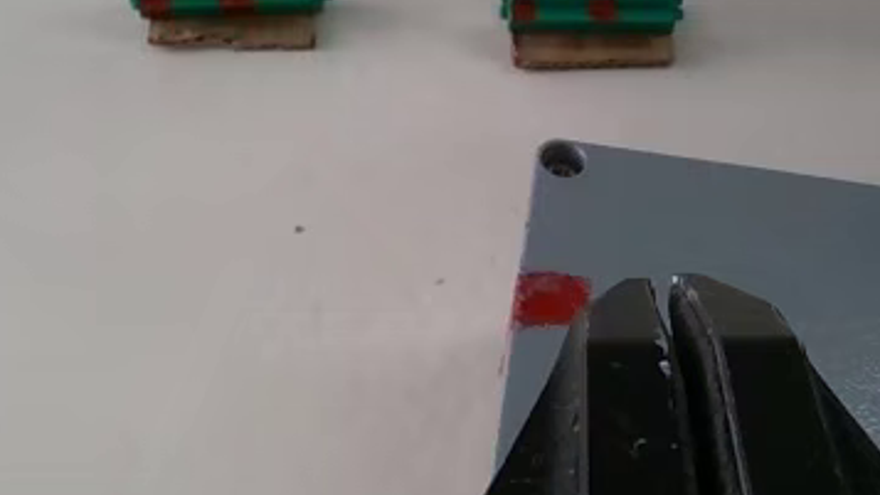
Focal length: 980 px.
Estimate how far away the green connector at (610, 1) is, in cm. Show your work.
Real size ≈ 4.7 cm
Edges: (501, 1), (681, 1)
Apparent size = 681 - 501 = 180 px
Depth = focal length * real size / apparent size = 980 * 4.7 / 180 = 25.6 cm
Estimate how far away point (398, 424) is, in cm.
19.3
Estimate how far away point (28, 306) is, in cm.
19.8
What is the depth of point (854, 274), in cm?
15.0
